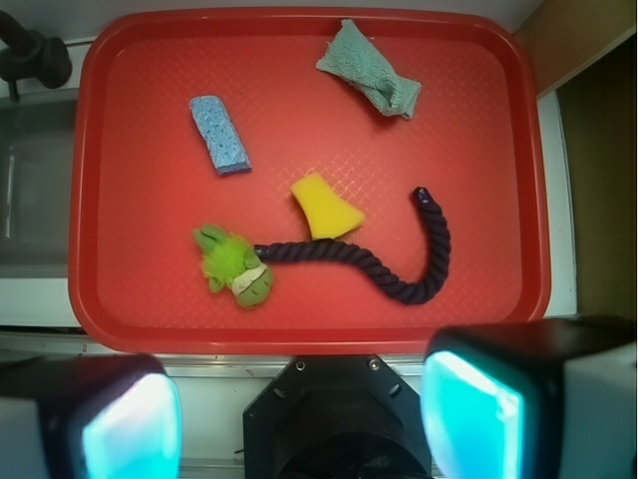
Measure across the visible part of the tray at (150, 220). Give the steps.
Physical size ≈ 39.4 cm
Opposite edges: (73, 181), (543, 181)
Size in the image = 543 - 73 = 470 px
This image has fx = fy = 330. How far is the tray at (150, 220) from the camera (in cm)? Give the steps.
Depth = focal length * physical size / size in the image = 330 * 39.4 / 470 = 27.7 cm
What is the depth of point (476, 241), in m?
0.28
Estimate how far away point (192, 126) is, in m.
0.28
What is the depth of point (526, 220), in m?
0.28
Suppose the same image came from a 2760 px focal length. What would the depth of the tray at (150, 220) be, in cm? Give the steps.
Depth = focal length * physical size / size in the image = 2760 * 39.4 / 470 = 231.4 cm
